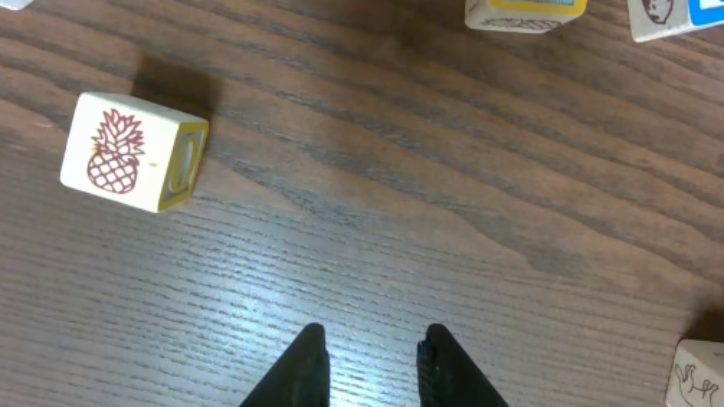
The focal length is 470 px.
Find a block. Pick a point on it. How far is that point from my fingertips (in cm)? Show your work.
Where the fingertips would meet: at (365, 351), depth ≈ 9.5 cm
Block: at (134, 144), depth ≈ 13.7 cm
Forward = object depth − fingertip depth = 13.7 − 9.5 = 4.2 cm
Right of the fingertips ≈ -6.9 cm
Down from the fingertips ≈ -4.6 cm
Straight-line distance = √(forward² + right² + down²) = √(4.2² + (-6.9)² + (-4.6)²) = 9.3 cm
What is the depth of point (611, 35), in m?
0.17
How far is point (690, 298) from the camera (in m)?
0.18
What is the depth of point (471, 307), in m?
0.18
